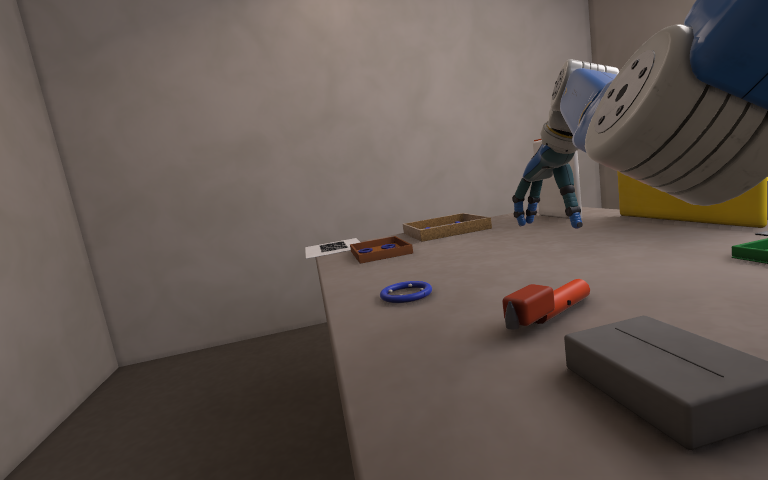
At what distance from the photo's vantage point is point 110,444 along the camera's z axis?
1.82m

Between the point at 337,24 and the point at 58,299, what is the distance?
2423 millimetres

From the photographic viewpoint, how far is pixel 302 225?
2.87m

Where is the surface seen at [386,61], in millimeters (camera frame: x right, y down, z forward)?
(18, -1273, 2838)

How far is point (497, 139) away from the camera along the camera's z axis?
3079 millimetres

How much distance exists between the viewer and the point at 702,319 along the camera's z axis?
62.2 cm

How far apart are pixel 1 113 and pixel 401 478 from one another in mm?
2769

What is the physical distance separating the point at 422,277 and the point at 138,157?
2362 mm

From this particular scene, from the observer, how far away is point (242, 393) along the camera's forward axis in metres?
2.11

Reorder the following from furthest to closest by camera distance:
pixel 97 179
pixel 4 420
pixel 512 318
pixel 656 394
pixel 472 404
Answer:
pixel 97 179 > pixel 4 420 > pixel 512 318 > pixel 472 404 > pixel 656 394

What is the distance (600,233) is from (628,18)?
231.8cm

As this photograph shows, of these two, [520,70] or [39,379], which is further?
[520,70]

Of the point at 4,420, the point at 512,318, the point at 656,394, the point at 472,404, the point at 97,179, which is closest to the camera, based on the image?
the point at 656,394

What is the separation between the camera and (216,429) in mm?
1813

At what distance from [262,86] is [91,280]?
5.601ft

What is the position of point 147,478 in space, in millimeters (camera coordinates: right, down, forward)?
(-923, 931, 1553)

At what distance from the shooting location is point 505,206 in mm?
3164

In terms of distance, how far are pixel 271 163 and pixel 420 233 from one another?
5.069 feet

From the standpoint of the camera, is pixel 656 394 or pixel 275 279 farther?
pixel 275 279

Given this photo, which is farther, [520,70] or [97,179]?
[520,70]

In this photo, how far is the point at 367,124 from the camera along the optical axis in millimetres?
2868

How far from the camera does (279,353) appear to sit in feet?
8.38

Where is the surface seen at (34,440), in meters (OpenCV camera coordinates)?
(-1.663, 0.954, 1.893)
